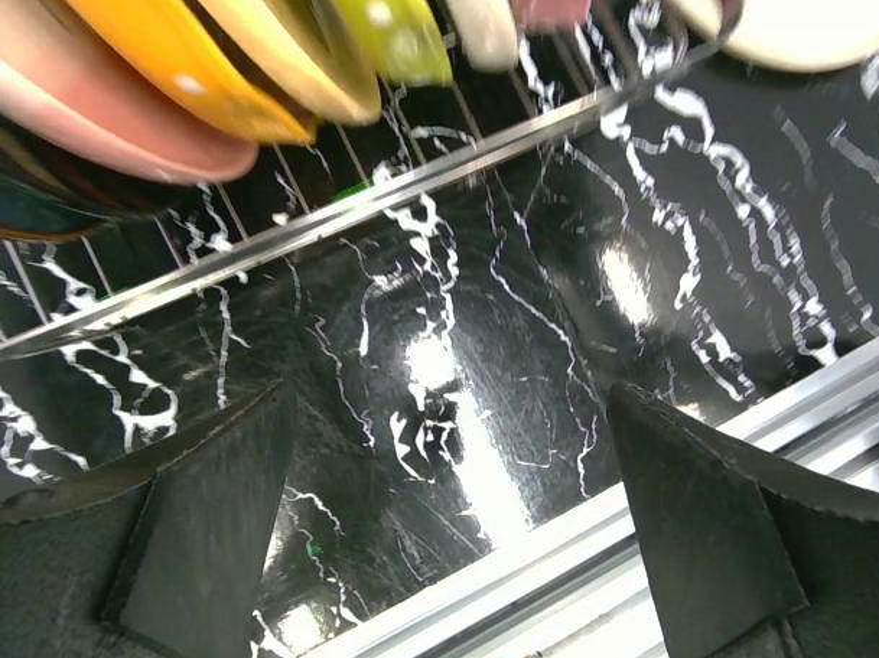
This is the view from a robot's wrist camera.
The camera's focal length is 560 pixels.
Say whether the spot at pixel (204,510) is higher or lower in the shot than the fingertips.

Lower.

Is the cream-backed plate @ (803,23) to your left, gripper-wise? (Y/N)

N.

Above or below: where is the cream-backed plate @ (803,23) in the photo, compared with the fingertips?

Above.

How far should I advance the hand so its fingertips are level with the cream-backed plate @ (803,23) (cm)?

27.2 cm.

